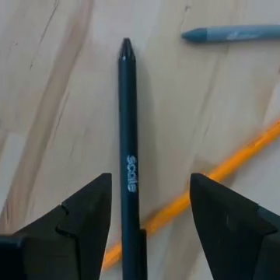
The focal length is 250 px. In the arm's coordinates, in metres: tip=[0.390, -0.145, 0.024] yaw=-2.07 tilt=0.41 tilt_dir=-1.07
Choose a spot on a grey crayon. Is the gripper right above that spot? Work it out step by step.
Grey crayon: pixel (246, 33)
Where the gripper would land: (139, 176)
Offset right in the picture ~ 0.069 m
Offset up in the picture ~ 0.084 m
Picture right, in the arm's axes = (cos(yaw), sin(yaw)) = (cos(-2.07), sin(-2.07)) = (-0.479, -0.878)
Picture up, in the arm's axes = (-sin(yaw), cos(yaw)) = (0.878, -0.479)
Move = offset right * picture right + offset up * picture up = 0.069 * (-0.479, -0.878) + 0.084 * (0.878, -0.479) = (0.041, -0.101) m
Goal = tip + move = (0.390, -0.145) + (0.041, -0.101) = (0.431, -0.246) m
Distance to move = sqrt(0.041**2 + (-0.101)**2) = 0.109 m
Lined up (within 0.02 m)? 0.109 >= 0.02, so no
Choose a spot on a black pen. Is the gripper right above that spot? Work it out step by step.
Black pen: pixel (129, 148)
Where the gripper would land: (139, 176)
Offset right in the picture ~ -0.005 m
Offset up in the picture ~ 0.015 m
Picture right, in the arm's axes = (cos(yaw), sin(yaw)) = (cos(-2.07), sin(-2.07)) = (-0.479, -0.878)
Picture up, in the arm's axes = (-sin(yaw), cos(yaw)) = (0.878, -0.479)
Move = offset right * picture right + offset up * picture up = -0.005 * (-0.479, -0.878) + 0.015 * (0.878, -0.479) = (0.016, -0.003) m
Goal = tip + move = (0.390, -0.145) + (0.016, -0.003) = (0.406, -0.148) m
Distance to move = sqrt(0.016**2 + (-0.003)**2) = 0.016 m
Lined up (within 0.02 m)? 0.016 < 0.02, so yes
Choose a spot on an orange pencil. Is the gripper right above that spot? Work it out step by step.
Orange pencil: pixel (248, 146)
Where the gripper would land: (139, 176)
Offset right in the picture ~ 0.072 m
Offset up in the picture ~ 0.016 m
Picture right, in the arm's axes = (cos(yaw), sin(yaw)) = (cos(-2.07), sin(-2.07)) = (-0.479, -0.878)
Picture up, in the arm's axes = (-sin(yaw), cos(yaw)) = (0.878, -0.479)
Move = offset right * picture right + offset up * picture up = 0.072 * (-0.479, -0.878) + 0.016 * (0.878, -0.479) = (-0.020, -0.071) m
Goal = tip + move = (0.390, -0.145) + (-0.020, -0.071) = (0.370, -0.216) m
Distance to move = sqrt((-0.020)**2 + (-0.071)**2) = 0.074 m
Lined up (within 0.02 m)? 0.074 >= 0.02, so no
